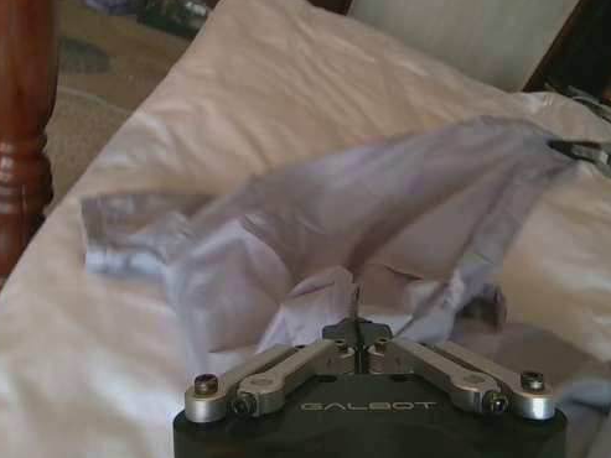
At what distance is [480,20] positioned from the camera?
3445 millimetres

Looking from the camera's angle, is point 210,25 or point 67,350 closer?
point 67,350

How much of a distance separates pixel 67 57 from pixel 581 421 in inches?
87.46

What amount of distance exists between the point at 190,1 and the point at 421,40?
65.70 inches

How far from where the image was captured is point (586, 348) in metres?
0.617

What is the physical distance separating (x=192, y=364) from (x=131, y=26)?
2656 millimetres

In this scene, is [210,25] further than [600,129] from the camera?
No

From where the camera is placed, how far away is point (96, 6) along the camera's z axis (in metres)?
2.592

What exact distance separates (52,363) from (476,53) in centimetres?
383.2

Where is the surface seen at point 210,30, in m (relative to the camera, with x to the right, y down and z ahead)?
(-0.206, -0.431, 1.057)

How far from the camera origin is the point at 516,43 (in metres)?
3.541

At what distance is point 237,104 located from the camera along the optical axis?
0.759 meters

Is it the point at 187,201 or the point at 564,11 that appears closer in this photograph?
the point at 187,201

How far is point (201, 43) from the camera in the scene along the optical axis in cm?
97.2

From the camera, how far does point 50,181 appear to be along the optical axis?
0.731 meters

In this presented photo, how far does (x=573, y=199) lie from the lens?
3.303ft

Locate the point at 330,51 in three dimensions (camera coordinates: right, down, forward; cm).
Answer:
(6.4, -46.0, 125.2)

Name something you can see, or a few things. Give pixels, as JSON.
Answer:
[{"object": "shirt", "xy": [362, 214]}, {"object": "cloth", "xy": [322, 303]}]
